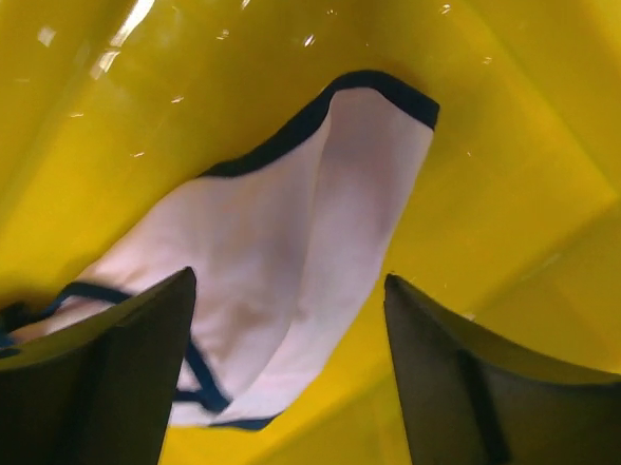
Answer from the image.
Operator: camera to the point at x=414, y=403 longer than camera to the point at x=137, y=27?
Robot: no
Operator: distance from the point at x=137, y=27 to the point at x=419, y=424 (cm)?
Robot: ~14.5cm
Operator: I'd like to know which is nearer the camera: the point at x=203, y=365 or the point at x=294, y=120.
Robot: That would be the point at x=294, y=120.
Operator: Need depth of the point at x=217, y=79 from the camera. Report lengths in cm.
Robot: 14.4cm from the camera.
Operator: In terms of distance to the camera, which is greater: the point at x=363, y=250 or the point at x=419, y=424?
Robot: That's the point at x=363, y=250.
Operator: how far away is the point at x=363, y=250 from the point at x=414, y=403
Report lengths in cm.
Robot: Looks like 7.2cm.
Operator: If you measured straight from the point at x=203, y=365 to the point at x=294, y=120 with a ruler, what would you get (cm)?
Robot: roughly 10.3cm
